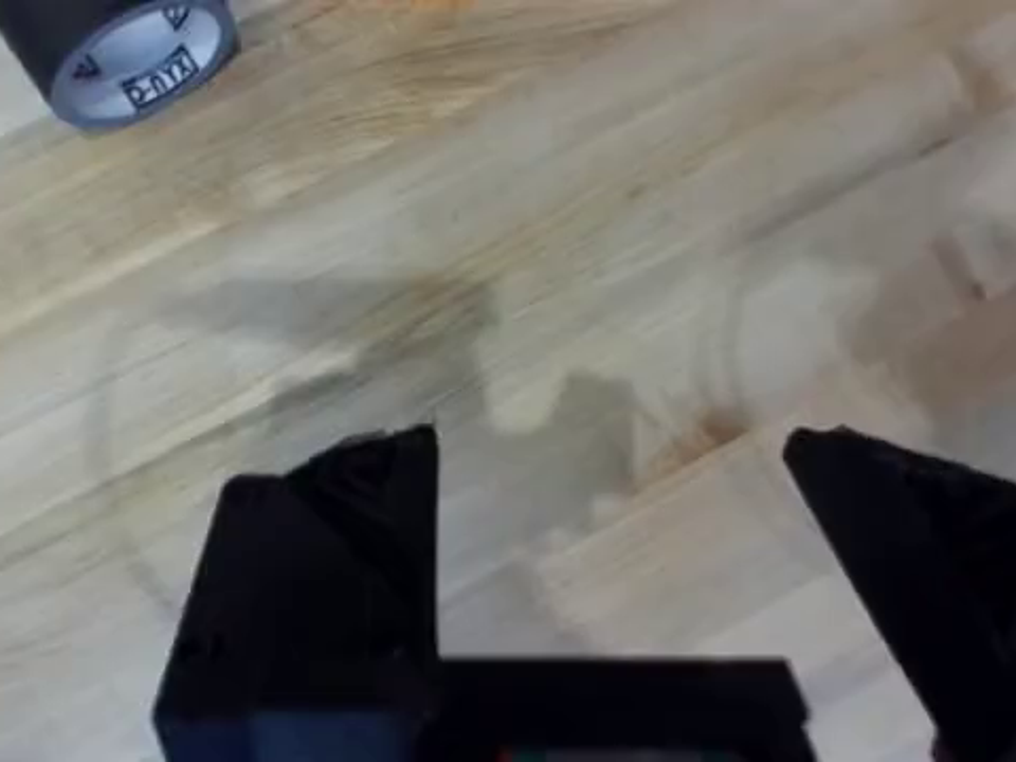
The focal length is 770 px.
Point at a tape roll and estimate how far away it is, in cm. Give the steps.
Location: (117, 56)
Endpoints: (22, 64), (223, 64)
Apparent size = 223 - 22 = 201 px
Actual size: about 9.4 cm
Distance from the camera = focal length * actual size / apparent size = 770 * 9.4 / 201 = 36.0 cm
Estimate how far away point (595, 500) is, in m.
0.421
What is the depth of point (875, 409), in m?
0.436
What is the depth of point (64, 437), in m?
0.395
